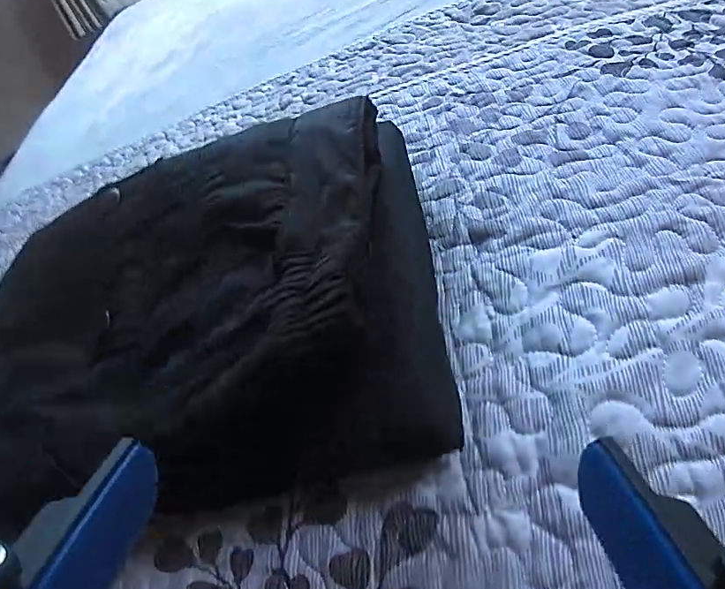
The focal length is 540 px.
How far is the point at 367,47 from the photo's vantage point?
550 millimetres

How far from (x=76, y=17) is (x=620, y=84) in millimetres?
1999

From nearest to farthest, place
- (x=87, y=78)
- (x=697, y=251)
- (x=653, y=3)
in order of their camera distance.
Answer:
(x=697, y=251)
(x=653, y=3)
(x=87, y=78)

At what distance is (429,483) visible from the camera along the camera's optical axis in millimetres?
212

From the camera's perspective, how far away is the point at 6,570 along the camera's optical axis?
0.066 metres

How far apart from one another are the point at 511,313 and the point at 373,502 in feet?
0.352

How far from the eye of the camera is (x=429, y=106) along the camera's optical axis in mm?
415

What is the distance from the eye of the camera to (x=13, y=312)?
31.0cm

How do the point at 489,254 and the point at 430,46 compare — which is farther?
the point at 430,46

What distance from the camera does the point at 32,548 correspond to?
0.075 meters

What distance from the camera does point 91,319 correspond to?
10.67 inches

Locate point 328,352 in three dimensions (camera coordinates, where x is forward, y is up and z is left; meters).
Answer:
(0.192, -0.021, 0.012)

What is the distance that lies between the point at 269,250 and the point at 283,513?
117 mm

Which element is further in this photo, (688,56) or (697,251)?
(688,56)

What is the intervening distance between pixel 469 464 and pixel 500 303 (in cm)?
8.3

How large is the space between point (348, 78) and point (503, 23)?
16.4 cm

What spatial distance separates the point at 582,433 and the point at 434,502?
0.065 meters

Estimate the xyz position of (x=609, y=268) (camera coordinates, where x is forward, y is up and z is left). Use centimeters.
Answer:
(23.6, 1.2, -11.6)

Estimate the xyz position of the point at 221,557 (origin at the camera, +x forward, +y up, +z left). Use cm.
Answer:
(22.6, -12.3, 6.6)

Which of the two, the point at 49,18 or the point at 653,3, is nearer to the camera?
the point at 653,3

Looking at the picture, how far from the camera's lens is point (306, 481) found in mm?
227

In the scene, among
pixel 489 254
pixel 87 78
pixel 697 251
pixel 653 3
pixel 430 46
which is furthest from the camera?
pixel 87 78

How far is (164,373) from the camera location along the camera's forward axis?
0.216 m
